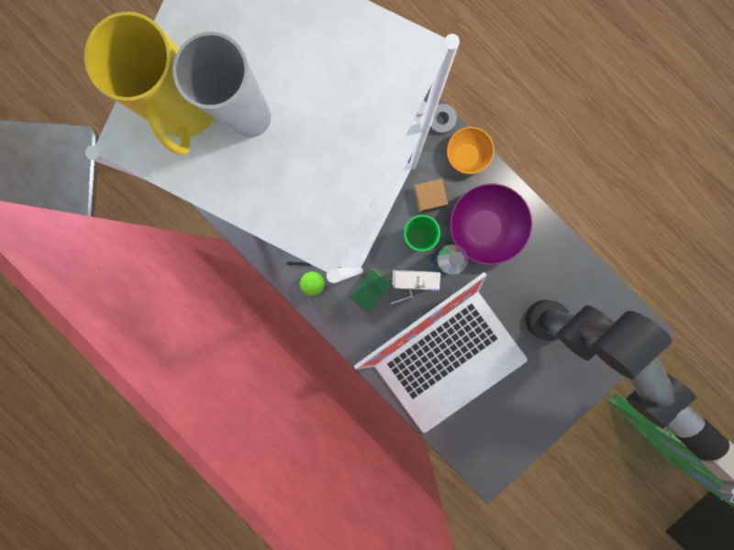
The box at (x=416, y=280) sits 0.764m from the camera.
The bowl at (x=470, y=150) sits 0.925m from the camera.
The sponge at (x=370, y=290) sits 0.912m from the camera.
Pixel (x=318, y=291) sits 0.908m from the camera.
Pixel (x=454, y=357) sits 0.929m from the camera.
